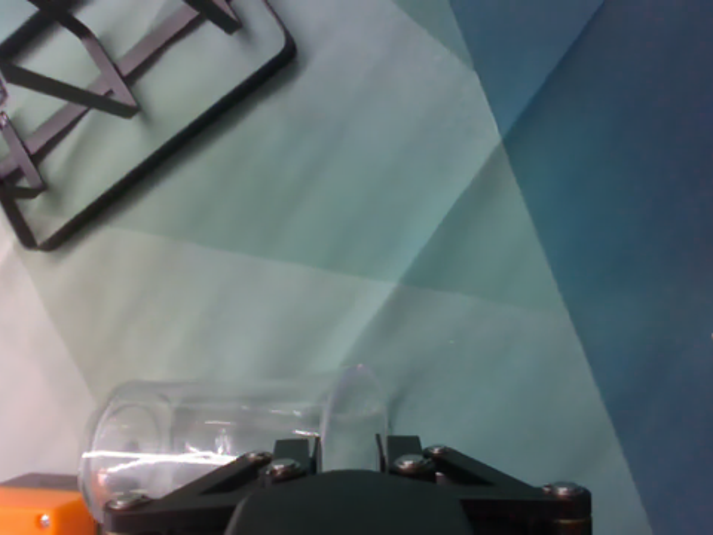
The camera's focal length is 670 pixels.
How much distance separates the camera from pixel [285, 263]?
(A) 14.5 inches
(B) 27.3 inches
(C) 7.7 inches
(A) 14.5 inches

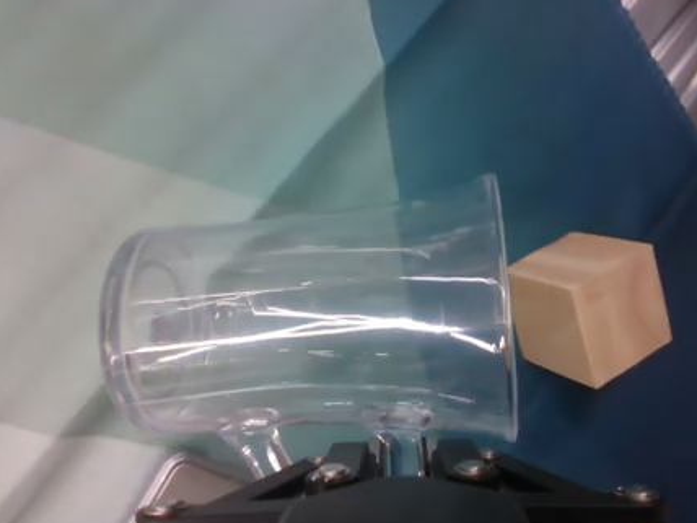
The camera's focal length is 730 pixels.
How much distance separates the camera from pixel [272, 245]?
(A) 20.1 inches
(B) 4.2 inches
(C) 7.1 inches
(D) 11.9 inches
(D) 11.9 inches

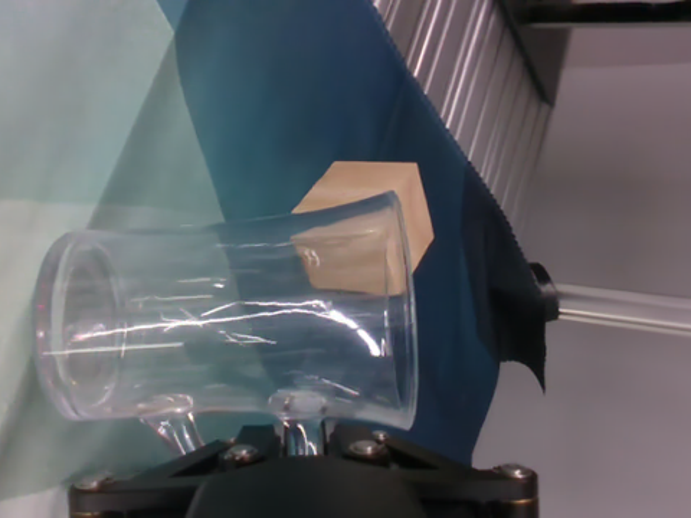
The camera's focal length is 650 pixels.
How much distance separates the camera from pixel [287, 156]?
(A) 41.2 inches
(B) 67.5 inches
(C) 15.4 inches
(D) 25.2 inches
(C) 15.4 inches

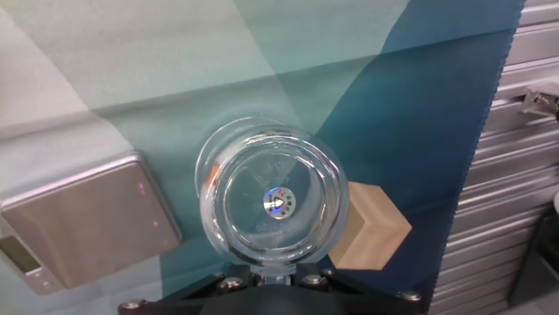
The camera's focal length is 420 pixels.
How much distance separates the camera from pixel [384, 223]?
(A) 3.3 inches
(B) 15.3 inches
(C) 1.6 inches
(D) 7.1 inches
(B) 15.3 inches

